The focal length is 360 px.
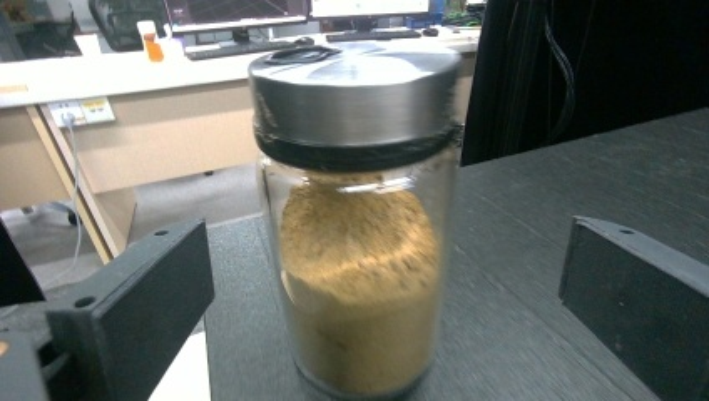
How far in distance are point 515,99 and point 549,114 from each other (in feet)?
0.468

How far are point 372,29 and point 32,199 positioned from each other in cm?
187.8

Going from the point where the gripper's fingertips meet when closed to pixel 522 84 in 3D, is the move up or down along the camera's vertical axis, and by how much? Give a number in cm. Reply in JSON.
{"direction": "up", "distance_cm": 41.1}

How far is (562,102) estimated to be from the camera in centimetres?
124.7

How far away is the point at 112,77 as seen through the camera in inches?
57.04

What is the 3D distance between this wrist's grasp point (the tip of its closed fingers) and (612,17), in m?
1.345

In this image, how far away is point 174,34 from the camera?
196.8 cm

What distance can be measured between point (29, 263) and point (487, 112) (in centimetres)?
208.8

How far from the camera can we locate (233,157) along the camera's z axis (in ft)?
5.498

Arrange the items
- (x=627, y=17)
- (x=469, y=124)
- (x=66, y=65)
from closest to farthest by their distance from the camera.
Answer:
1. (x=627, y=17)
2. (x=469, y=124)
3. (x=66, y=65)

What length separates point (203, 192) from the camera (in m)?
2.129

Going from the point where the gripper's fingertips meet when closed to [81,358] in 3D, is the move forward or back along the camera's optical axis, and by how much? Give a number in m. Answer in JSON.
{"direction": "back", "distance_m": 0.057}

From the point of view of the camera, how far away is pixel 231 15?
6.672 feet

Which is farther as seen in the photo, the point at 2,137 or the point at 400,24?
the point at 400,24

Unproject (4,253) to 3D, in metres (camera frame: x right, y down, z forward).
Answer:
(-1.082, 0.161, 1.114)

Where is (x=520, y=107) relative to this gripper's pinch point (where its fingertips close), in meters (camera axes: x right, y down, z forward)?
(0.585, -0.341, 1.180)

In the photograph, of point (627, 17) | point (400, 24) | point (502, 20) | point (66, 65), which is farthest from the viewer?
point (400, 24)

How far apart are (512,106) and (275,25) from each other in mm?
1509

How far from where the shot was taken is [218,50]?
1.851m

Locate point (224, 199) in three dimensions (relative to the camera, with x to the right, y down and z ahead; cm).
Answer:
(-73.7, -0.8, 205.9)

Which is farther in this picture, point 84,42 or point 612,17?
point 84,42

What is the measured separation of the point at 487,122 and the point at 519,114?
12.4 cm

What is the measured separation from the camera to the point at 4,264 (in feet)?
3.697

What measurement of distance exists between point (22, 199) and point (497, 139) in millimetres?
1910

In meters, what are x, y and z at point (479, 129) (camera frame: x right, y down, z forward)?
(0.483, -0.278, 1.408)

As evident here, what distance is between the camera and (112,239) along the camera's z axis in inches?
63.25

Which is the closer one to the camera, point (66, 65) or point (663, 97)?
point (663, 97)
